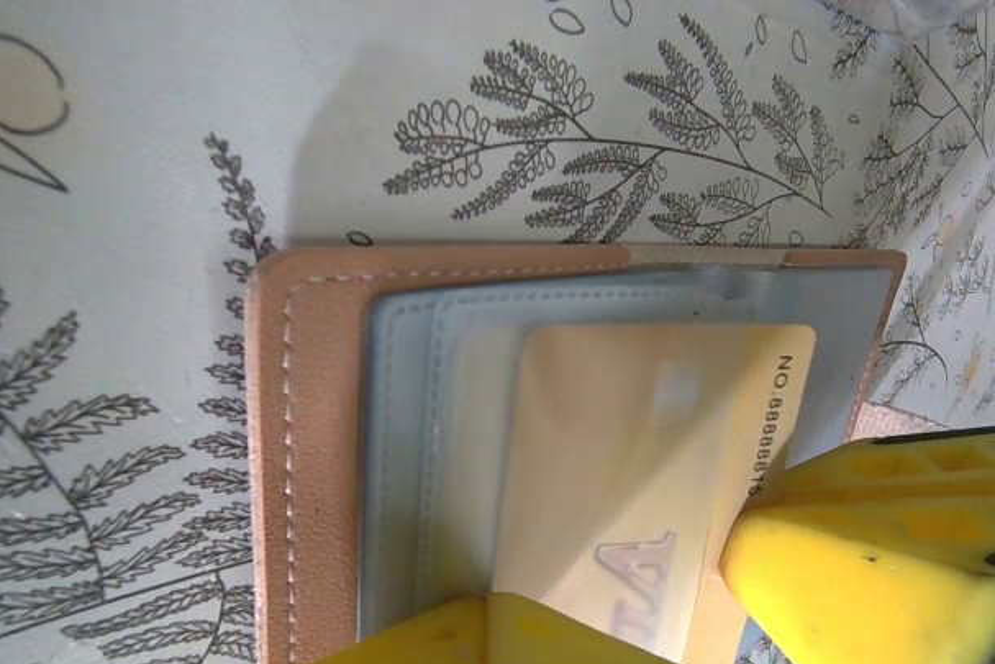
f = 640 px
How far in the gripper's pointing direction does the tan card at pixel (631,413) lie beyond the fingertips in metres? 0.018 metres or so.
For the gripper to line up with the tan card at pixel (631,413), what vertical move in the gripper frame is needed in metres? Should be 0.026 metres up.
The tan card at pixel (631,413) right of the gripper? yes
